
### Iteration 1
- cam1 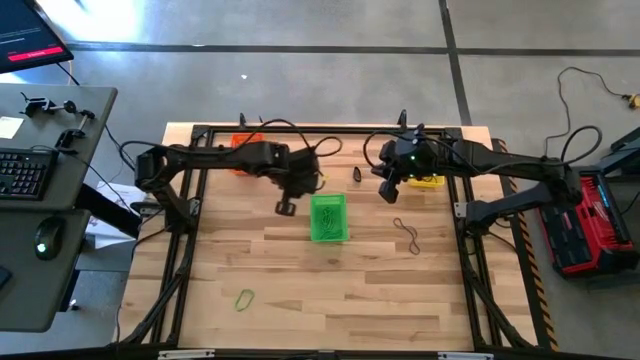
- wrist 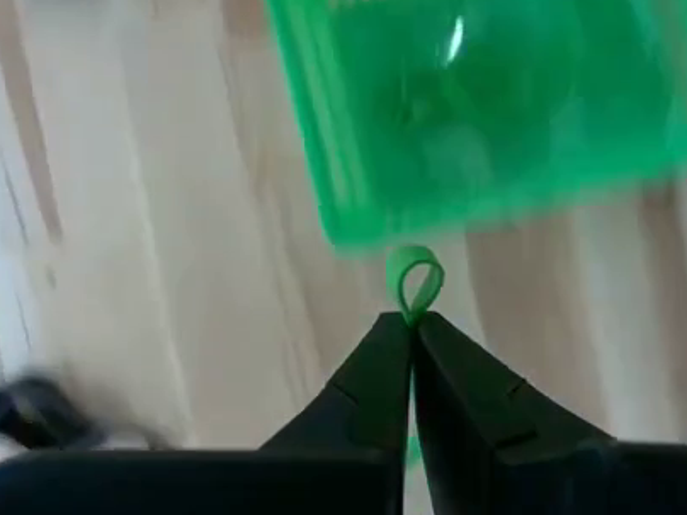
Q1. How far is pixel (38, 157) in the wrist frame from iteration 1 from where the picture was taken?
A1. 25.6 cm


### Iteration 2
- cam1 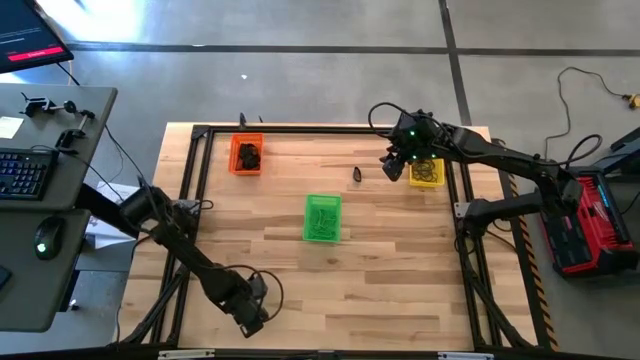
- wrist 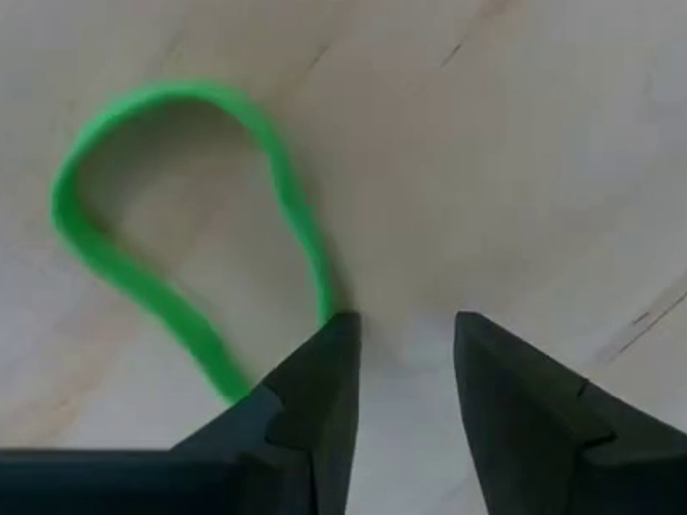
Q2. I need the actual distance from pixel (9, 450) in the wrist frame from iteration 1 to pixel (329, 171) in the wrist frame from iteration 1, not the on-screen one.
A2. 21.0 cm

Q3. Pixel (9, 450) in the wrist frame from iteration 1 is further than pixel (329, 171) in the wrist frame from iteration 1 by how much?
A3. 7.8 cm

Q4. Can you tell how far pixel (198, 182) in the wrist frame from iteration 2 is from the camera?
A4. 9.1 cm

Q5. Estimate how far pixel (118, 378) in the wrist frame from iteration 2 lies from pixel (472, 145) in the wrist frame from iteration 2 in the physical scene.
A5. 8.1 cm

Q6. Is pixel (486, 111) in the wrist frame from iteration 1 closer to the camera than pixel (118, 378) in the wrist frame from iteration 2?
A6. no

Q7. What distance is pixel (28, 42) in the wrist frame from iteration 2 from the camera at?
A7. 7.8 cm

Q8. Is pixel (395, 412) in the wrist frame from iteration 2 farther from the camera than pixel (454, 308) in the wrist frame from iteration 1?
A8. no

